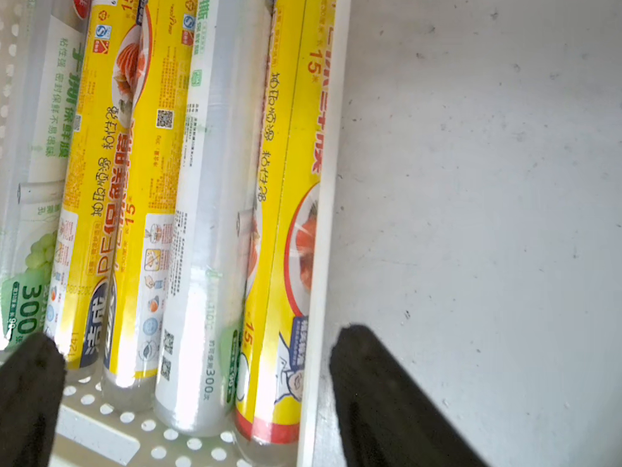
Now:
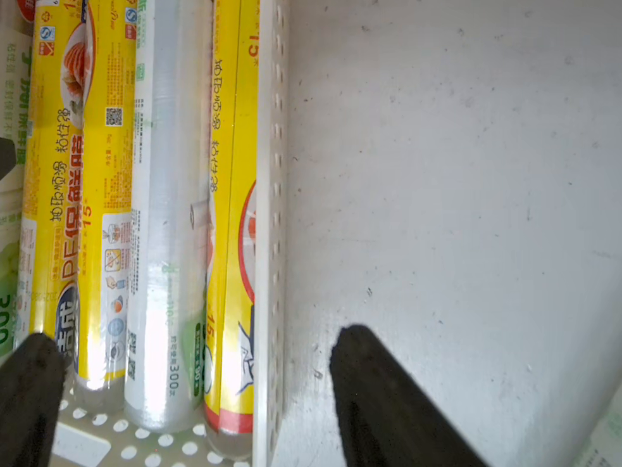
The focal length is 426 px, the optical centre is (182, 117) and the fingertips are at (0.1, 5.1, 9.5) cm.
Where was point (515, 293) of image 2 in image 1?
[556, 329]
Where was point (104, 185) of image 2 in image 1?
[149, 185]
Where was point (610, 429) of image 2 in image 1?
out of view
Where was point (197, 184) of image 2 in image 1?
[244, 192]
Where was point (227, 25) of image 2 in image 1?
[287, 40]
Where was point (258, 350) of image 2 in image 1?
[307, 365]
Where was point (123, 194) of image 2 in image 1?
[167, 196]
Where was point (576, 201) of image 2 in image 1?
out of view
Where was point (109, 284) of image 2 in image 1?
[147, 283]
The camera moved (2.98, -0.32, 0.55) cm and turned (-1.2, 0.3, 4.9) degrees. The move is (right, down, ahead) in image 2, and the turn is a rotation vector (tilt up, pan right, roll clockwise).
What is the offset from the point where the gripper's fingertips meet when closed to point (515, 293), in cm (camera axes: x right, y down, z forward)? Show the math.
Same point in image 1: (556, 329)
Lens distortion: small
Without the rotation = (556, 329) rotated by (1.2, -0.3, -4.9) degrees = (565, 285)
Disparity in x = 565 - 515 = 50 px
Pixels from centre = 565 - 182 = 383 px
Depth = (focal length * move right - pixels from centre * move ahead) / disparity = (426 * 2.98 - 383 * 0.55) / 50 = (1269.48 - 210.65) / 50 = 1058.83 / 50 = 21.2 cm
Right of the camera ~ 16.5 cm
Down from the camera ~ 8.2 cm
Offset = (right, down, depth) - fingertips = (16.5, 8.2, 21.2) - (0.1, 5.1, 9.5) = (16.4, 3.1, 11.7) cm
If I closed now, would that point be between the fingertips? no
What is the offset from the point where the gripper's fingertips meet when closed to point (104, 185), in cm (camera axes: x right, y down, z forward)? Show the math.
Same point in image 1: (149, 185)
Lens distortion: small
Without the rotation = (149, 185) rotated by (1.2, -0.3, -4.9) degrees = (152, 179)
Disparity in x = 152 - 104 = 48 px
Pixels from centre = 152 - 182 = -30 px
Depth = (focal length * move right - pixels from centre * move ahead) / disparity = (426 * 2.98 - (-30) * 0.55) / 48 = (1269.48 - (-16.5)) / 48 = 1285.98 / 48 = 26.8 cm
Right of the camera ~ -5.0 cm
Down from the camera ~ 4.0 cm
Offset = (right, down, depth) - fingertips = (-5.0, 4.0, 26.8) - (0.1, 5.1, 9.5) = (-5.1, -1.1, 17.3) cm
If I closed now, would that point be between the fingertips? no
